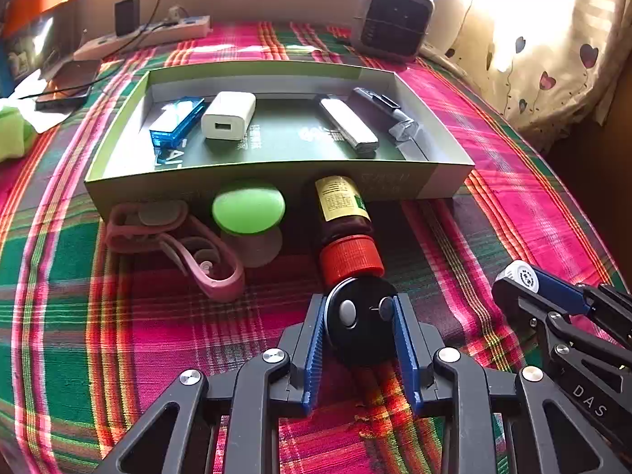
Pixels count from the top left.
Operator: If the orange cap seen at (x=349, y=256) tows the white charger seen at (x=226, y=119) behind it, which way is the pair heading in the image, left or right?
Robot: Right
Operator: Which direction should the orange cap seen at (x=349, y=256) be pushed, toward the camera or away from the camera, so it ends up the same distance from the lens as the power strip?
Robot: Away from the camera
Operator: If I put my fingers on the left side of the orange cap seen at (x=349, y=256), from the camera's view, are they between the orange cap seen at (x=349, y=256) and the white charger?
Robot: Yes
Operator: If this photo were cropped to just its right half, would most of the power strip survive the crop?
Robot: No
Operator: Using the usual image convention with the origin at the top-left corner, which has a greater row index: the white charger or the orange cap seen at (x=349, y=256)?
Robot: The orange cap
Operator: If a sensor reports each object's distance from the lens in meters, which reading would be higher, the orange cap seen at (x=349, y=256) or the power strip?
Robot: The power strip
